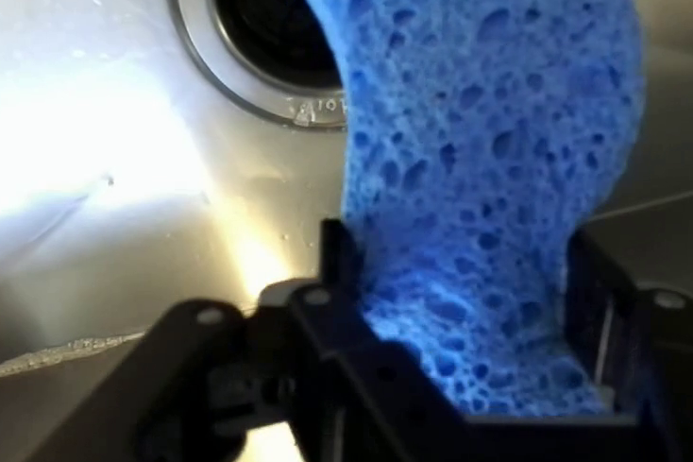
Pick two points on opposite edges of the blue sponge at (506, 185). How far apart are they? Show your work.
Real size ≈ 6.0 cm
Endpoints: (343, 196), (617, 179)
Apparent size = √((617 − 343)² + (196 − 179)²) = 275 px
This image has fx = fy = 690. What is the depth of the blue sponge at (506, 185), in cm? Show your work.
Depth = focal length × real size ÷ apparent size = 690 × 6.0 ÷ 275 = 15.1 cm
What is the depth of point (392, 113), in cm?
14.8
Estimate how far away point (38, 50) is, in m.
0.264
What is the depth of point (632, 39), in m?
0.149
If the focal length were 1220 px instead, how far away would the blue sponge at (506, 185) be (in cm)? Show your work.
Depth = focal length × real size ÷ apparent size = 1220 × 6.0 ÷ 275 = 26.6 cm
